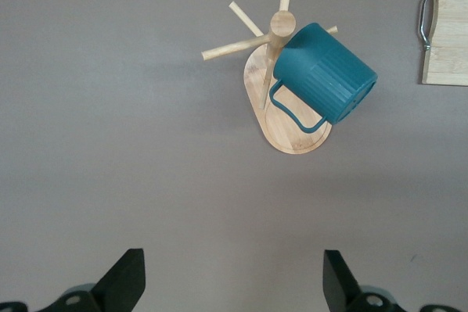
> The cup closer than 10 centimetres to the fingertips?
No
